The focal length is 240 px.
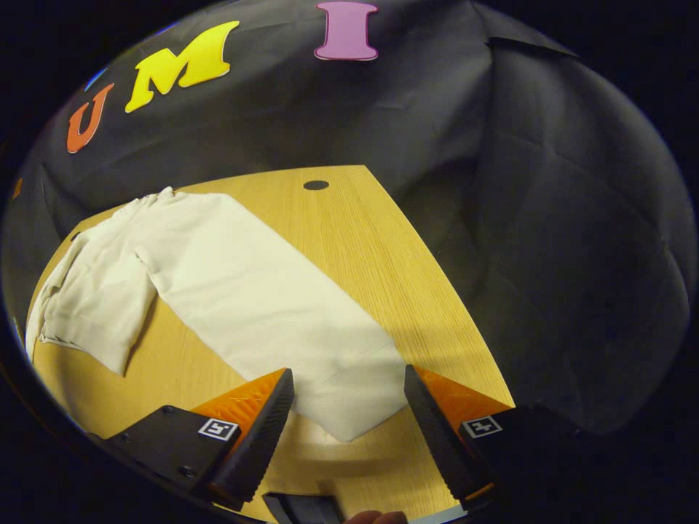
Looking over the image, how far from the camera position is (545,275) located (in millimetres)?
406

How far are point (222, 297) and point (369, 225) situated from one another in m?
0.23

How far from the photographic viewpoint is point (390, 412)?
13.6cm

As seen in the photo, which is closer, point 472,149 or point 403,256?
point 403,256

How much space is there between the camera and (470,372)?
156mm

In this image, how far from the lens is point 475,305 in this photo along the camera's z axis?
0.66m

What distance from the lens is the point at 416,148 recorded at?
0.58 metres

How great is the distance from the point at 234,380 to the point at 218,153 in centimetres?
63.6

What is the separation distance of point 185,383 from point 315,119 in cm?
65.7

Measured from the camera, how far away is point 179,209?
384 mm

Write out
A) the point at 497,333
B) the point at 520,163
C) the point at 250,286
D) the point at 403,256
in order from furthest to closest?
the point at 497,333
the point at 520,163
the point at 403,256
the point at 250,286

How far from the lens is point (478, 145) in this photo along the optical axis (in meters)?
0.53

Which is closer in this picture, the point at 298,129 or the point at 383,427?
the point at 383,427

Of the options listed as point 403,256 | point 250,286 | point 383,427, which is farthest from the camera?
point 403,256

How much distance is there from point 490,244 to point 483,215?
0.10 m

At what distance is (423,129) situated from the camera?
1.772 ft

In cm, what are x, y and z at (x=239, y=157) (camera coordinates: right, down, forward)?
(-30.4, -33.1, 53.7)

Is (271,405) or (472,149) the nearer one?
(271,405)

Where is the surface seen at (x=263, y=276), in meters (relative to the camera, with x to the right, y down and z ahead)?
(-0.097, 0.019, 0.252)

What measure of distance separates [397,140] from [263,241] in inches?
20.15

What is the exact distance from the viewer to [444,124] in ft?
1.69

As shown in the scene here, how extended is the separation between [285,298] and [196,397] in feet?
0.47

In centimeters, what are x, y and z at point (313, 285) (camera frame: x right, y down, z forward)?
(-3.8, 2.8, 24.1)
